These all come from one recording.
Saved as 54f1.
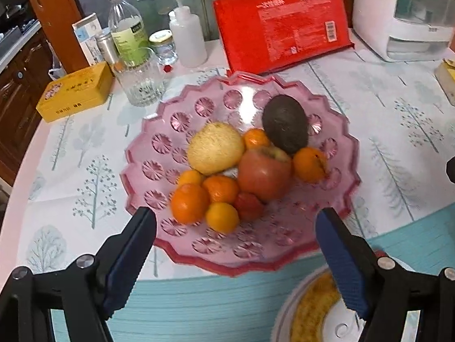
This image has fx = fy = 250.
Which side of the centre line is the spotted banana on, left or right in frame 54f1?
right
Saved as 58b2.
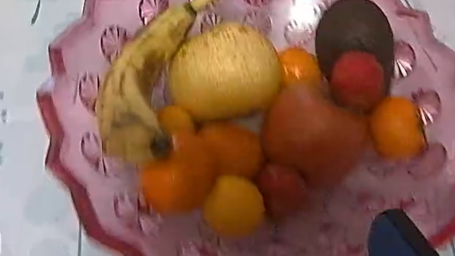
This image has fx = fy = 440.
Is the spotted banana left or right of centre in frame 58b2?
left
